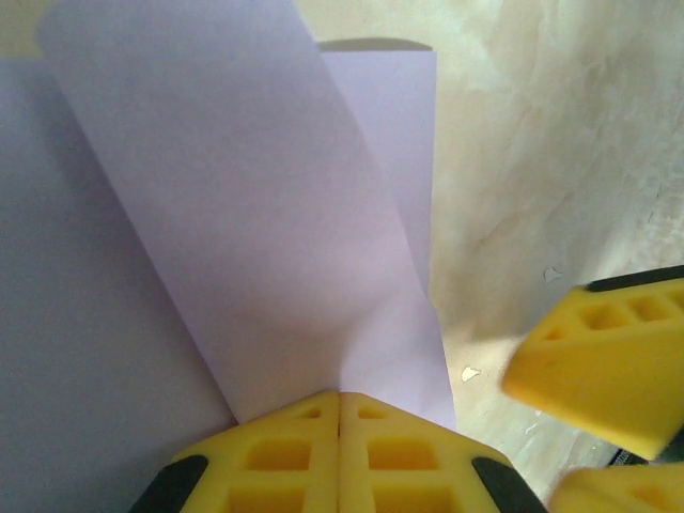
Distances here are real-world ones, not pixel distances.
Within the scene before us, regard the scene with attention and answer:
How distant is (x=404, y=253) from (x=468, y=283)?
0.032 metres

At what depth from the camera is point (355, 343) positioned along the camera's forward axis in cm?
9.2

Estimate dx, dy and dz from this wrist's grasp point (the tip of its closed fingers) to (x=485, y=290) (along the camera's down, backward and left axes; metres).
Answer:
(-0.025, -0.031, -0.044)

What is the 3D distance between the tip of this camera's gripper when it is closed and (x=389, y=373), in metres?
0.017

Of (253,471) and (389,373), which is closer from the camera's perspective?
(253,471)

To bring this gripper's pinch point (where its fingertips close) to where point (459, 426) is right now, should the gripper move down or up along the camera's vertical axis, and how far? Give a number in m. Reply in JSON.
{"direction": "down", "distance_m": 0.022}

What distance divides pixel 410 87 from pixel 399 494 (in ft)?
0.234

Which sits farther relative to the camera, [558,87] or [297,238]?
[558,87]

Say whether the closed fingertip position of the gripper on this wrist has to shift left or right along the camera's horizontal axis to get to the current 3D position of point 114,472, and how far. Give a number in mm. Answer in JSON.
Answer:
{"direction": "left", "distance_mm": 35}

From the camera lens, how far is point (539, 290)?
0.151 metres

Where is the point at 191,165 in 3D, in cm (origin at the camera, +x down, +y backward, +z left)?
(-1.3, -5.9, 2.0)

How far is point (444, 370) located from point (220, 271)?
0.257 ft

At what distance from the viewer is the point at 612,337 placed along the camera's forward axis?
107 mm

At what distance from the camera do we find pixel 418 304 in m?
0.103

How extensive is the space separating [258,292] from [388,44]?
5.0cm

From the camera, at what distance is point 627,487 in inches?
3.05

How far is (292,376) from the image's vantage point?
0.271ft

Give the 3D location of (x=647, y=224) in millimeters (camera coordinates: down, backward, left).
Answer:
(-19, -220, -165)

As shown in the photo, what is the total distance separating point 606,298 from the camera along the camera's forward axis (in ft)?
0.394

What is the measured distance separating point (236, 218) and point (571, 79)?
0.373 ft

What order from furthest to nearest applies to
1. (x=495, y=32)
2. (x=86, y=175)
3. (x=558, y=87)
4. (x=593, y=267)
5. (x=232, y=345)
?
(x=593, y=267), (x=558, y=87), (x=495, y=32), (x=232, y=345), (x=86, y=175)

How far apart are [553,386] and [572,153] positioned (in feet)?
0.250

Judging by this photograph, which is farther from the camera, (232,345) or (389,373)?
(389,373)

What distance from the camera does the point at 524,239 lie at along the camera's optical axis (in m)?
0.132

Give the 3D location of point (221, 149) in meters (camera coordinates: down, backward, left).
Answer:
(-0.016, -0.061, 0.016)

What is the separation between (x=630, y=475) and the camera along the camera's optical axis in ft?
0.259

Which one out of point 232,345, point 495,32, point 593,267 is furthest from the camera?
point 593,267
